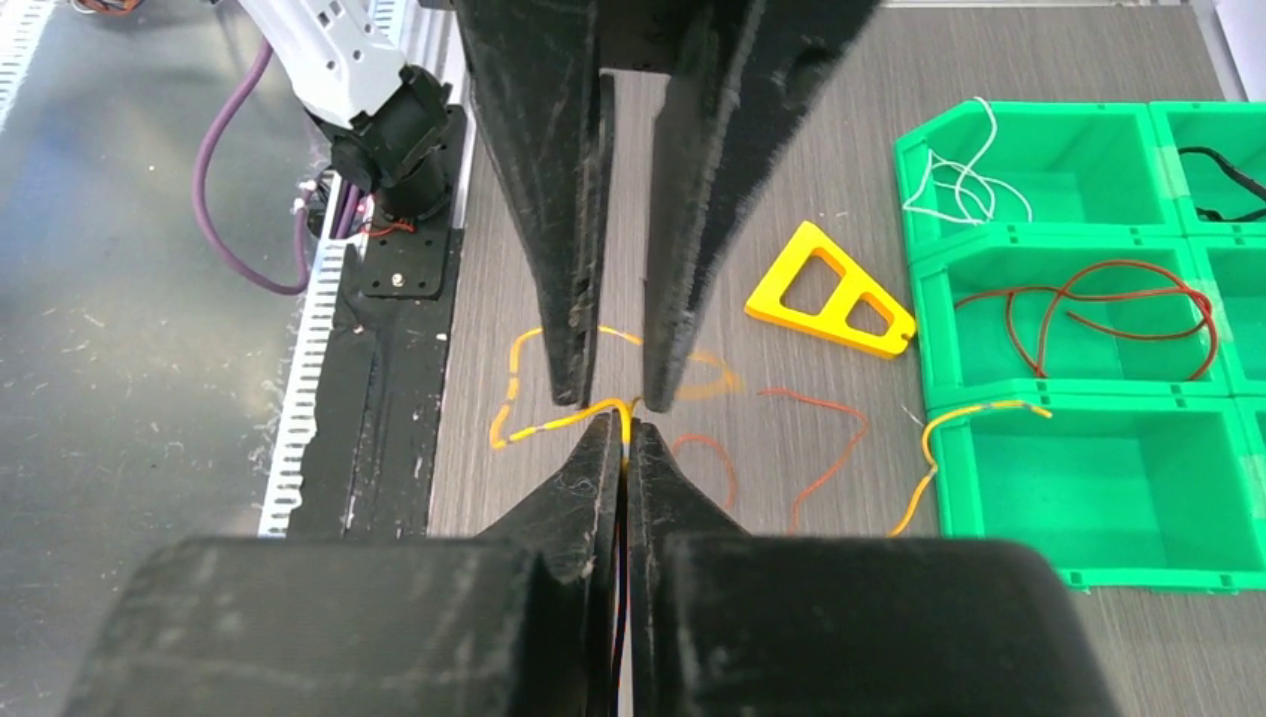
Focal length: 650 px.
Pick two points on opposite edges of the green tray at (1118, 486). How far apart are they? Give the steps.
True span ~ 12.0 cm
Edges: (1097, 586), (1101, 400)
Apparent span = sqrt((1101 - 1097)**2 + (586 - 400)**2) = 186 px
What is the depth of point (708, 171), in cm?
11.1
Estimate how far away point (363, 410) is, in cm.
51.9
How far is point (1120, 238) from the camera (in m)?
0.47
